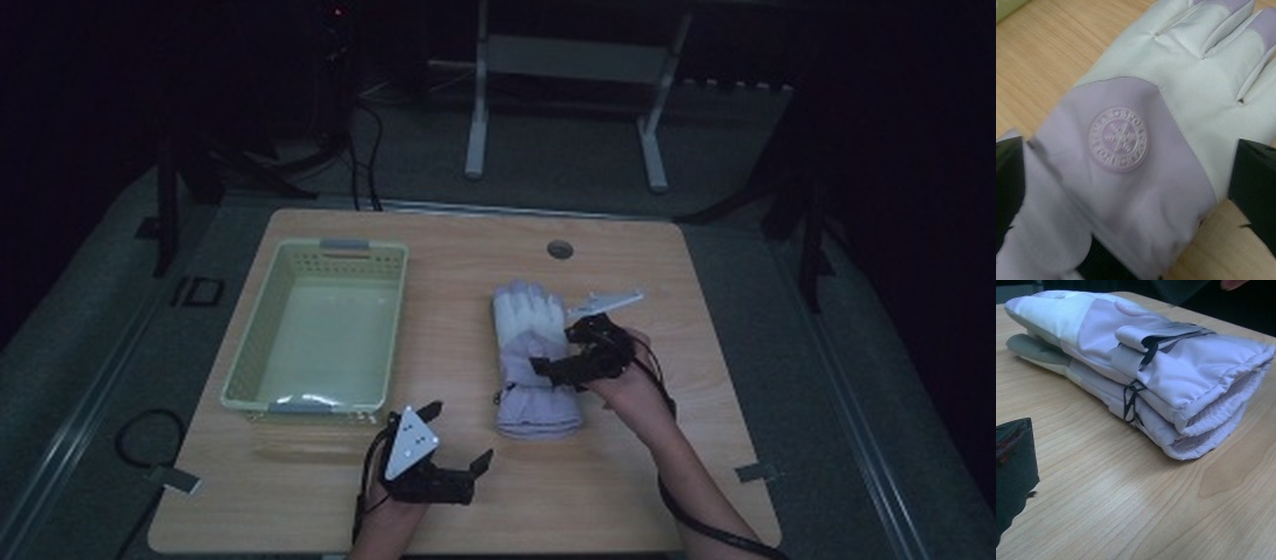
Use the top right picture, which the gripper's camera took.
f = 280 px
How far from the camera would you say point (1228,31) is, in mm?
154

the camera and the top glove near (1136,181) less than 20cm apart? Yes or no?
yes

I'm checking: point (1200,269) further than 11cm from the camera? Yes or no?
yes

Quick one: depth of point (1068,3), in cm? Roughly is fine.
27

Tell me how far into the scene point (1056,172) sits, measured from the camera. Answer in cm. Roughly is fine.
12

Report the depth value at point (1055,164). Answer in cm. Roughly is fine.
12

